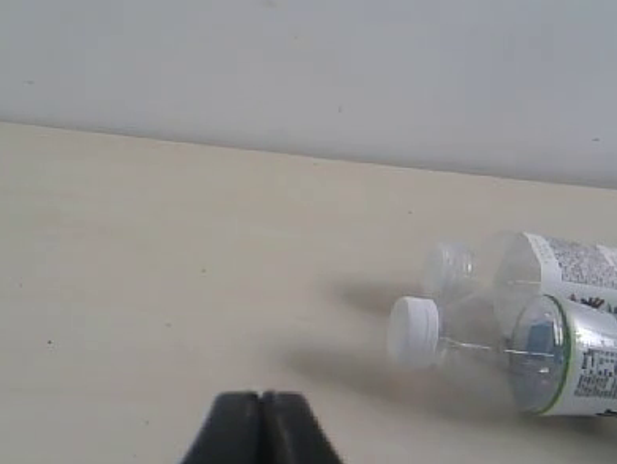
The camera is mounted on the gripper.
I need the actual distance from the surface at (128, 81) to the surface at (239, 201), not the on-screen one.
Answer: Roughly 13.0 cm
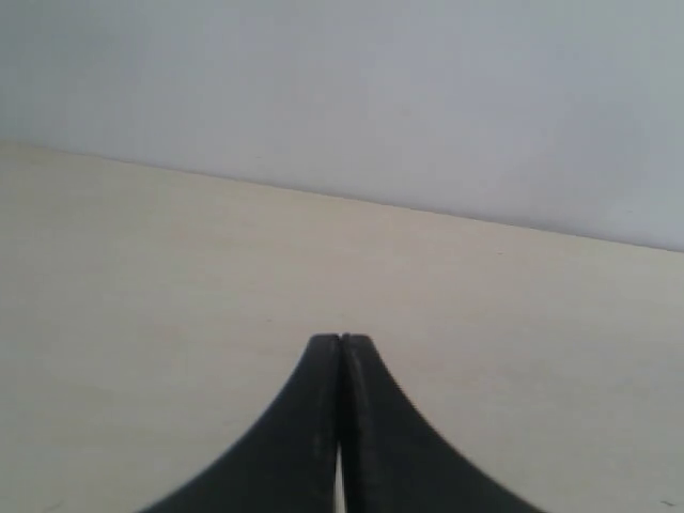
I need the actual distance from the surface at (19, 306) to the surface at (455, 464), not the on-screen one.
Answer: Roughly 43.7 cm
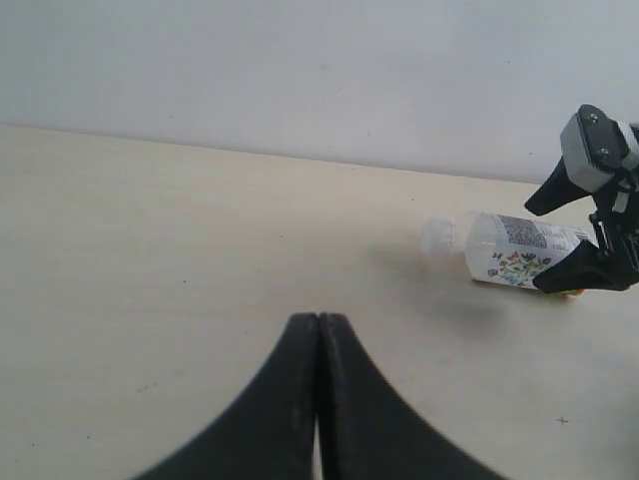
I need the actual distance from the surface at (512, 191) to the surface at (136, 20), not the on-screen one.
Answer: Roughly 53.1 cm
